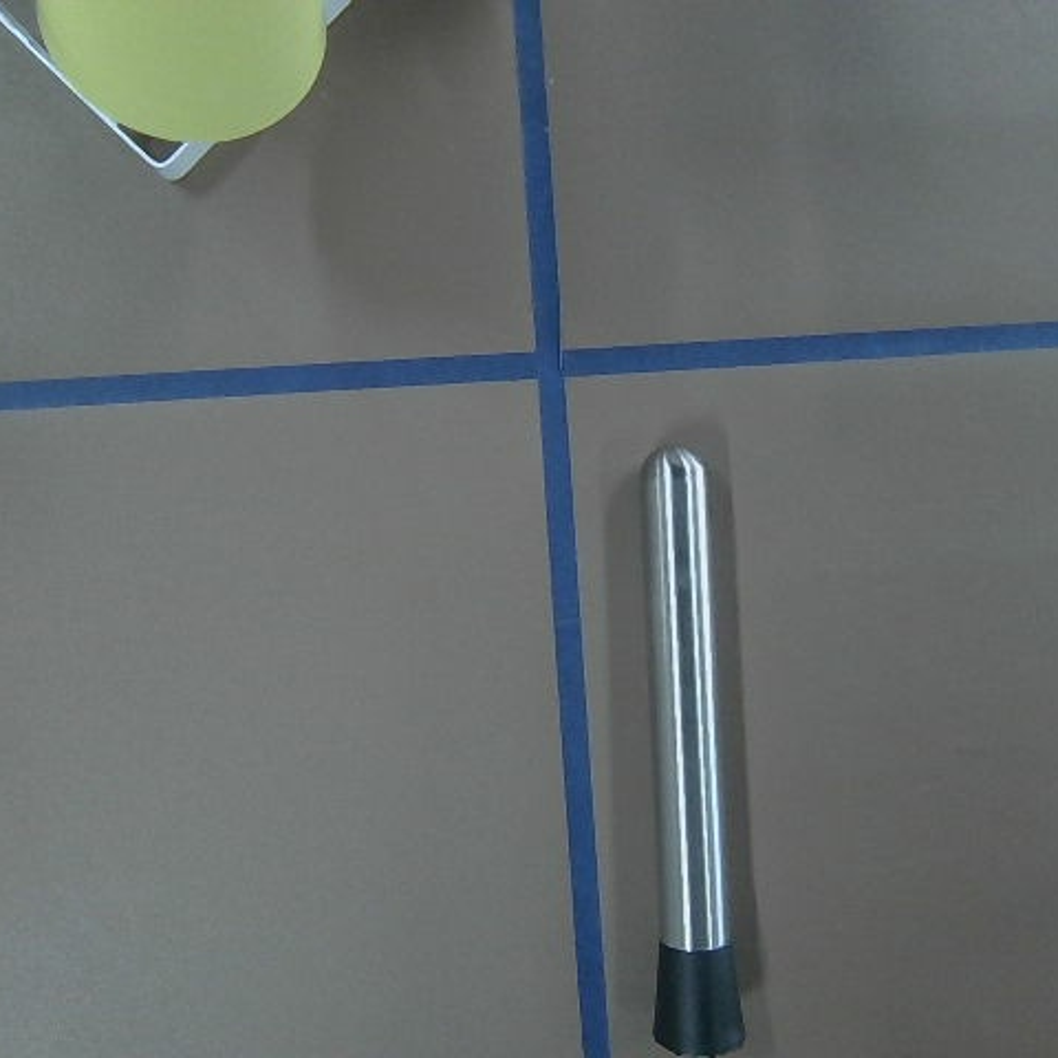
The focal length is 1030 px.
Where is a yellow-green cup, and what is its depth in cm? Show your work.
Location: (217, 71)
Endpoints: (65, 70), (318, 70)
Size in the image = 318 − 65 = 253 px
Actual size ≈ 6.7 cm
Depth = focal length × actual size / size in the image = 1030 × 6.7 / 253 = 27.3 cm
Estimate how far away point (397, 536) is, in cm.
36.9
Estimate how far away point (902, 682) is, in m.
0.379
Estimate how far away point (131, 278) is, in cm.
36.2
